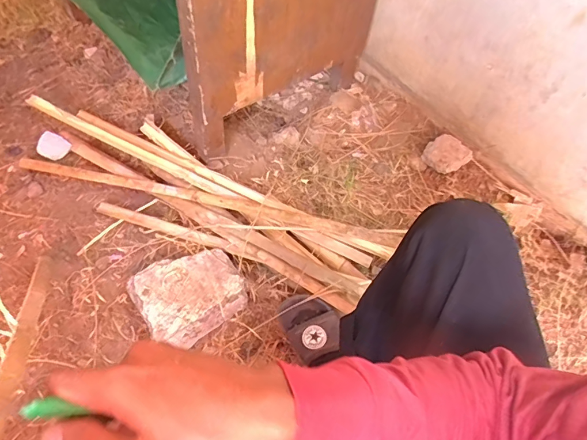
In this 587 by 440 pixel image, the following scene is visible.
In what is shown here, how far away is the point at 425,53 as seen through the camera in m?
1.049

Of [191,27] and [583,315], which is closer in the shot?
[191,27]

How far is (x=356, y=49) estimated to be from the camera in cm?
116.9

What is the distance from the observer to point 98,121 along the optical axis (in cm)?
103.9

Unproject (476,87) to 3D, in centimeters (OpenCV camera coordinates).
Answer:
(43.2, -31.3, 96.5)

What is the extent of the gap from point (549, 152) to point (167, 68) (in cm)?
81.6

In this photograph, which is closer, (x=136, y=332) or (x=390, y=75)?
(x=136, y=332)

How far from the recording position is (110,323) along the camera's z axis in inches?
32.13

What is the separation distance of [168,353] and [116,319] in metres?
0.644

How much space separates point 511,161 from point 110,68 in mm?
1145

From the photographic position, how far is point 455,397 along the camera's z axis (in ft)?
1.016

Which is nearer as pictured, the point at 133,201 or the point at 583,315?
the point at 583,315

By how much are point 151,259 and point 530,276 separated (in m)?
0.821

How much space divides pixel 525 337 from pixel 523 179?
70.1 centimetres

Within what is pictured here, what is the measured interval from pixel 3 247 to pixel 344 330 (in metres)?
0.766

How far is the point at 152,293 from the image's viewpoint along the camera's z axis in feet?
2.535

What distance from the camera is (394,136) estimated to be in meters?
1.110

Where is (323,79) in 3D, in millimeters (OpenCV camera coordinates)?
(94, -442, 1284)

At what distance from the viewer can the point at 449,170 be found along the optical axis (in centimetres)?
102.2

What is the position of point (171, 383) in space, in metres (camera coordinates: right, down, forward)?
(-0.070, 0.094, 0.235)

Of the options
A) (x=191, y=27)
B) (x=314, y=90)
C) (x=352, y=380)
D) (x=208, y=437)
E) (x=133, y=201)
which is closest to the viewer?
(x=208, y=437)

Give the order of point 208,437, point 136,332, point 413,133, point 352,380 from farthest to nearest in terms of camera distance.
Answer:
point 413,133
point 136,332
point 352,380
point 208,437

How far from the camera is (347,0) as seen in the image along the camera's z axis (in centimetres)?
101.3
